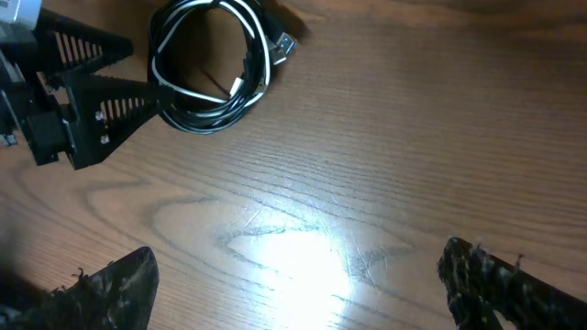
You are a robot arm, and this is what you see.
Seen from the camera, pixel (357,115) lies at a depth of 255 millimeters.
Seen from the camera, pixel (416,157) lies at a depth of 247 millimeters.
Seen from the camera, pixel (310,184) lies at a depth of 276 millimeters.
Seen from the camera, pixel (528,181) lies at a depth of 227 millimeters.
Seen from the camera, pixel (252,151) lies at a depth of 287 millimeters.
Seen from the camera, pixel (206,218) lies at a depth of 313 millimeters.
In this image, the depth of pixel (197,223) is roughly 317 millimeters.
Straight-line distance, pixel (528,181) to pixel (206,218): 288 millimeters.
